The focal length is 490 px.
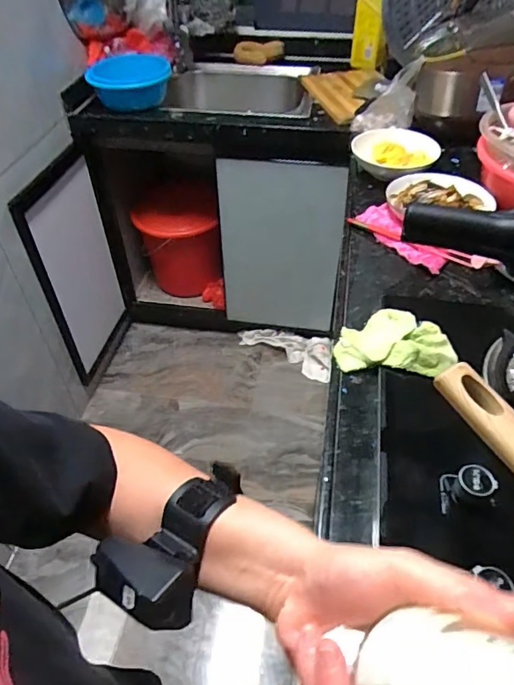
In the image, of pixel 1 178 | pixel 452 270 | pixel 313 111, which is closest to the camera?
pixel 452 270

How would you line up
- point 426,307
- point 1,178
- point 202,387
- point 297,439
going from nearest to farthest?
point 426,307
point 1,178
point 297,439
point 202,387

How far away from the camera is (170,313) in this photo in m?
1.833

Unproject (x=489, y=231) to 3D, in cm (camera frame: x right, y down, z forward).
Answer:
(23.9, -11.4, 50.6)

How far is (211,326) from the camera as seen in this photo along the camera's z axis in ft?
6.043

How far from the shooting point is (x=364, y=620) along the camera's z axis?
239mm

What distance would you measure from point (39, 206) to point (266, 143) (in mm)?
596

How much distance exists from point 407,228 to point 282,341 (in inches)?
48.50

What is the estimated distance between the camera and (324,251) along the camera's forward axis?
1.566m

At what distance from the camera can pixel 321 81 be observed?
1.360 metres

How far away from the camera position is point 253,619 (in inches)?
44.81

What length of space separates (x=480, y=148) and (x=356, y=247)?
0.308m

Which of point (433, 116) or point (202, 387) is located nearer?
point (433, 116)

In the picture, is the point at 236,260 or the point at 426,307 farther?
the point at 236,260

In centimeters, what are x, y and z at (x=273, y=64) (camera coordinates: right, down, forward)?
(5.1, -83.8, 148.0)

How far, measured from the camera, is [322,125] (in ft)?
3.968

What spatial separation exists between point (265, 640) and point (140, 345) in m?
1.028

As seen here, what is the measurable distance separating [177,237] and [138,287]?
26.3 cm

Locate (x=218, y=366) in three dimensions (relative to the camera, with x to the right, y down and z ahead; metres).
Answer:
(-0.134, 0.083, 1.725)

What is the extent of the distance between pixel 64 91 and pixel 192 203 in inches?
17.11

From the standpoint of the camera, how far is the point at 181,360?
1.742m

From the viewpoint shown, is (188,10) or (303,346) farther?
(303,346)

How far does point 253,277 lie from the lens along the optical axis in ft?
5.637
